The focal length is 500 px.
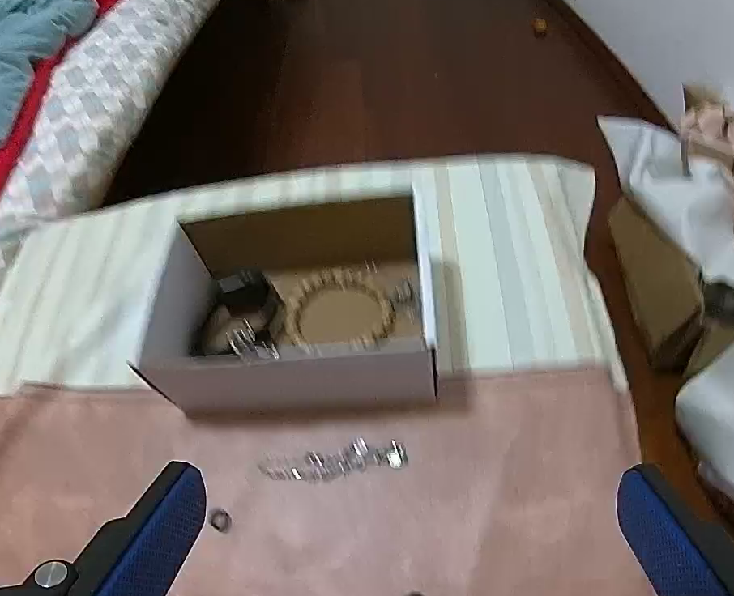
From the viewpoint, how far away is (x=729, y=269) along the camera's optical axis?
593 millimetres

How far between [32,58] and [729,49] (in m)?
1.254

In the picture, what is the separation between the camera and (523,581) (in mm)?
236

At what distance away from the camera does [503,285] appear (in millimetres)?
352

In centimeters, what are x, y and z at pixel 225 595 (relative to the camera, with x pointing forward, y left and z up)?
(25.4, 8.9, -17.6)

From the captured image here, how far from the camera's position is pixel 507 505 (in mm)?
263

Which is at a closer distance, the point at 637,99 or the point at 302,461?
the point at 302,461

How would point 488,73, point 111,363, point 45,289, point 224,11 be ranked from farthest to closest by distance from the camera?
1. point 224,11
2. point 488,73
3. point 45,289
4. point 111,363

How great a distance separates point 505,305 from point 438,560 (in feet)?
0.588

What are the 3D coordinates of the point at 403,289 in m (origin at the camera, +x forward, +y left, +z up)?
(0.359, -0.026, 0.006)

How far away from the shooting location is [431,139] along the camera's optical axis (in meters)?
1.150

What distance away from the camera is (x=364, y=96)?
1.300 meters

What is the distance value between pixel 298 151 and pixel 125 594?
1.204m

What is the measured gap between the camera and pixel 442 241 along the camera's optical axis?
0.384 m

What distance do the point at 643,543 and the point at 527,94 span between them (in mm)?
1349

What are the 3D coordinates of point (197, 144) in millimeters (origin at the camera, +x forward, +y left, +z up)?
(1291, 476, 427)

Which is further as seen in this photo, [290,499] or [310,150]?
[310,150]

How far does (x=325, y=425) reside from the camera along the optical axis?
1.020ft

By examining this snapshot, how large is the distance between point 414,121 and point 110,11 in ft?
2.595

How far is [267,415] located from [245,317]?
81 mm

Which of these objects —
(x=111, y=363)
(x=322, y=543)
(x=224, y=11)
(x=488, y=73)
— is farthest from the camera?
(x=224, y=11)

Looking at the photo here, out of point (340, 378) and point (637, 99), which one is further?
point (637, 99)

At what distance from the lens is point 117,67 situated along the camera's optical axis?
2.281ft
